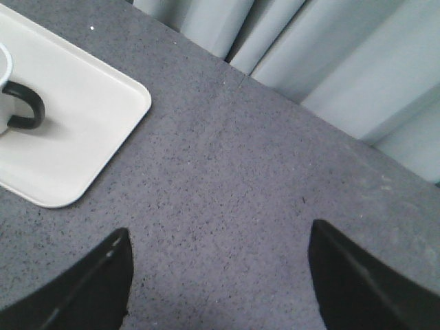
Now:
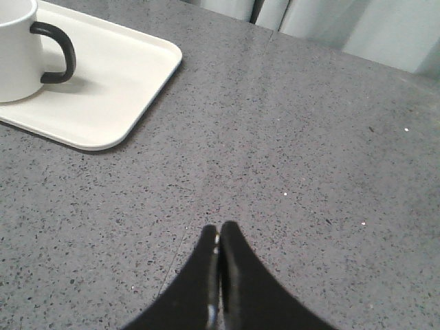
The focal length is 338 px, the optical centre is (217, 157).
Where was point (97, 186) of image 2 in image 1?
[49, 245]
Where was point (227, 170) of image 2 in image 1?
[170, 235]
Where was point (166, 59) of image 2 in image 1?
[135, 103]
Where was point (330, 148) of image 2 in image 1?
[264, 217]
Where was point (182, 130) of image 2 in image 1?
[137, 188]
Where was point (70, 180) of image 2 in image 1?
[25, 236]
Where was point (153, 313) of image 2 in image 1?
on the gripper
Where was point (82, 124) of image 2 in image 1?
[44, 173]
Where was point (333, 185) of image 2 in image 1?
[257, 257]
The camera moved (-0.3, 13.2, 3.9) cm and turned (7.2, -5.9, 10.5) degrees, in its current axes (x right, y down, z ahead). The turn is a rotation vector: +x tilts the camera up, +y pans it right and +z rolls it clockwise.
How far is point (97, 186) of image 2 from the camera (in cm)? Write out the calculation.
Match in image 1: (49, 245)
Lens distortion: small
Without the rotation = (49, 245) rotated by (-7.2, 5.9, -10.5) degrees = (106, 314)
Parallax in y = 314 − 186 = 128 px
Pixels from centre = 314 − 157 = 157 px
Depth = (focal length × move down − pixels from centre × move ahead) ÷ parallax = (338 × 13.2 − 157 × 3.9) ÷ 128 = (4461.6 − 612.3) ÷ 128 = 3849.3 ÷ 128 = 30.1 cm
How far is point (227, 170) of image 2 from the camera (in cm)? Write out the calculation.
Match in image 1: (170, 235)
Lens distortion: small
Without the rotation = (170, 235) rotated by (-7.2, 5.9, -10.5) degrees = (223, 285)
Parallax in y = 285 − 170 = 115 px
Pixels from centre = 285 − 157 = 128 px
Depth = (focal length × move down − pixels from centre × move ahead) ÷ parallax = (338 × 13.2 − 128 × 3.9) ÷ 115 = (4461.6 − 499.2) ÷ 115 = 3962.4 ÷ 115 = 34.5 cm
